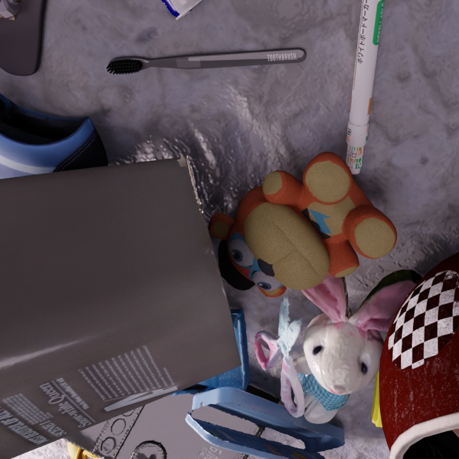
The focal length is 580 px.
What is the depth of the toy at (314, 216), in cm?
51.0
